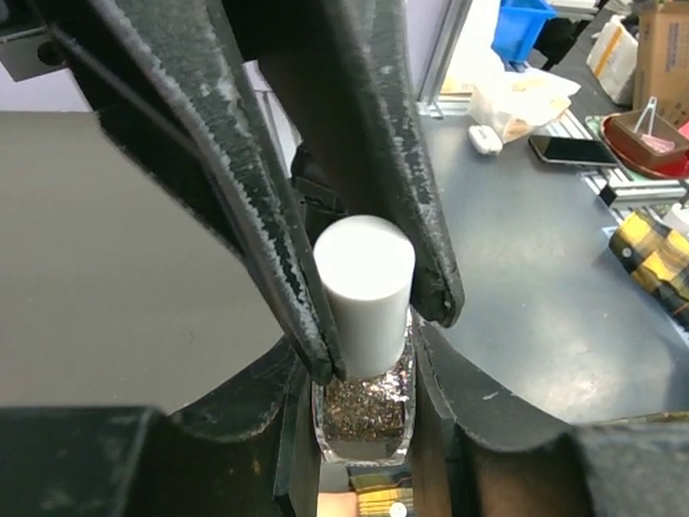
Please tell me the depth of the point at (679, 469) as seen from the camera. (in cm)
3.0 cm.

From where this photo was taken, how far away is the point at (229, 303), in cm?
56.7 cm.

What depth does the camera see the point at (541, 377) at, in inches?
22.4 in.

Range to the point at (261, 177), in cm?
7.1 cm.

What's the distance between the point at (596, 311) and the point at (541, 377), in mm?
146 mm.

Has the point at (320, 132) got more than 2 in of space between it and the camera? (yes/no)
Yes.

